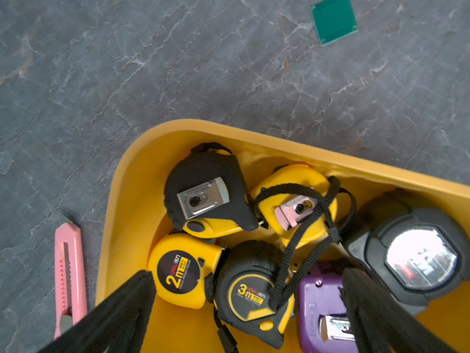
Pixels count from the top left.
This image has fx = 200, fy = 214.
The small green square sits 19.0 centimeters from the gripper's fingertips.
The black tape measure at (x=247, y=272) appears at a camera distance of 14.3 centimeters.
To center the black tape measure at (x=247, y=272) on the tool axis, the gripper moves 0.3 centimeters right and 3.7 centimeters down.
